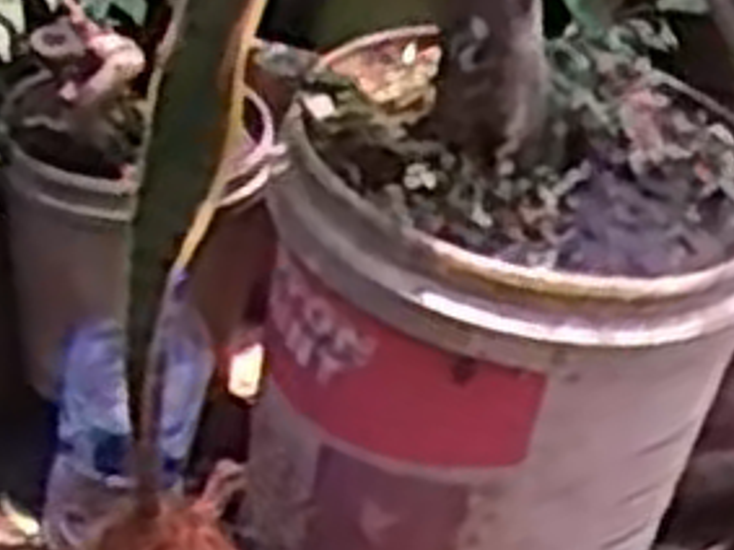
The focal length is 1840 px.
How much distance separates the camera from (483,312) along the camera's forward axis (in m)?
1.058

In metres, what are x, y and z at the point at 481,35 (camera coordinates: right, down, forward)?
(0.066, -0.140, 1.090)

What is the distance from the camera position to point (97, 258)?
1.326 m

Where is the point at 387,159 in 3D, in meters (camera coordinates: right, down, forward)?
(0.012, -0.071, 1.135)

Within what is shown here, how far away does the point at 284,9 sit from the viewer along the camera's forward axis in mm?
1581

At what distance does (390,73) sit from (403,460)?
26.8 centimetres

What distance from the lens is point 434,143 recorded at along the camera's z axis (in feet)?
3.685

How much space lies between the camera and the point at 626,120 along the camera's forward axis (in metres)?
1.216

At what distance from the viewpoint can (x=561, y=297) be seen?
1.045m

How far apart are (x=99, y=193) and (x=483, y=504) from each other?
1.177 ft

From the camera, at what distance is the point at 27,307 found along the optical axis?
4.472 feet

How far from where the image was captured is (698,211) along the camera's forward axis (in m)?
1.177

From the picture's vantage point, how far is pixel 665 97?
4.048ft

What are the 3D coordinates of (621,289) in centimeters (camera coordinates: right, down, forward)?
(14.1, 0.8, 105.5)
